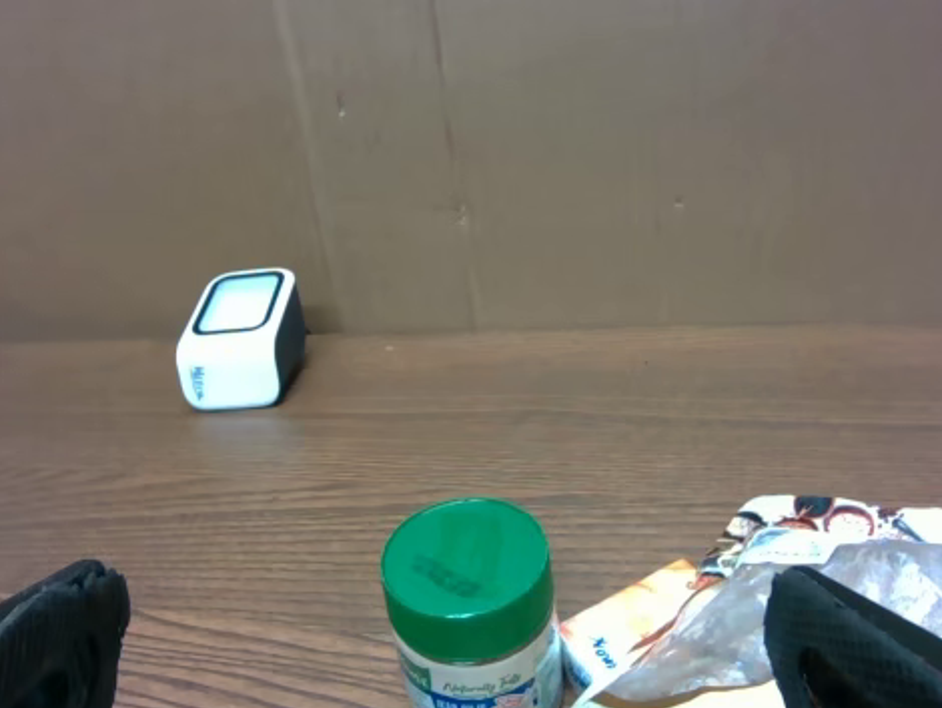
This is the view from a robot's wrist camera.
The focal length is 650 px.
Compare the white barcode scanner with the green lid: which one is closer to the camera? The green lid is nearer the lens.
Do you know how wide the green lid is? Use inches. About 2.4 in.
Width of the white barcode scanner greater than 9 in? No
